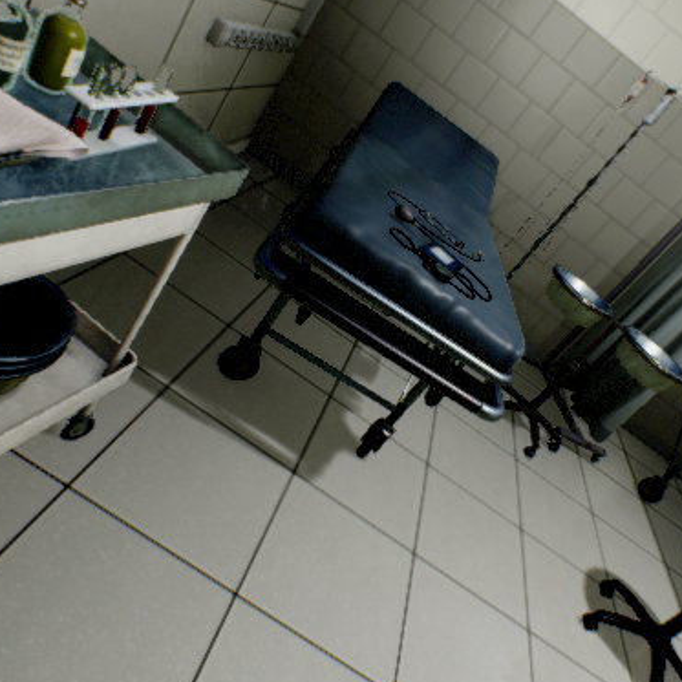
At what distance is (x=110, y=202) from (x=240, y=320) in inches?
63.0

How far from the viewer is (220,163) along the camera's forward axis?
4.09 ft

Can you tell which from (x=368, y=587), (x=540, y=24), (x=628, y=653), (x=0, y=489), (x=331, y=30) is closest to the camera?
(x=0, y=489)

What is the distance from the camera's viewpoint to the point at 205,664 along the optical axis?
1.39 m

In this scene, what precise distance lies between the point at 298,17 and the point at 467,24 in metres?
1.00

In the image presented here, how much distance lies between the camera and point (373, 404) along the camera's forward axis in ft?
8.43

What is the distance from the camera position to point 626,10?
124 inches

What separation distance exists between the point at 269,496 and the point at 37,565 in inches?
26.5

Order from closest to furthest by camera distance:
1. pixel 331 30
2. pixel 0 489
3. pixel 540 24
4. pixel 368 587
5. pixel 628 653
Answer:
pixel 0 489 → pixel 368 587 → pixel 628 653 → pixel 540 24 → pixel 331 30

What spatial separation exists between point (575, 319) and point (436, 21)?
1994 millimetres

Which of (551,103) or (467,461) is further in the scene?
(551,103)

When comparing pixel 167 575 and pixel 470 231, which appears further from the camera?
pixel 470 231

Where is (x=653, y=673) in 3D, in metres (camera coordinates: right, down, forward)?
(1.13, 1.19, 2.09)

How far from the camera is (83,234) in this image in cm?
95

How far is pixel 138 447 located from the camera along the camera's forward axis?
5.66 ft

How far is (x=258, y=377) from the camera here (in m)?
2.26

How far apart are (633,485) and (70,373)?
10.9 ft

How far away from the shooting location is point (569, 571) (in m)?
2.47

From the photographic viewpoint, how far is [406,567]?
196 centimetres

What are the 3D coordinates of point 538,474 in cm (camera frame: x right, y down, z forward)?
(102, 67, 295)

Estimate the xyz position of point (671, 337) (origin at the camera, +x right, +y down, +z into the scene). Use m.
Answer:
(1.82, -0.03, 3.08)

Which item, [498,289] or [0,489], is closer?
[0,489]

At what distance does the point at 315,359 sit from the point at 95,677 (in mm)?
1104
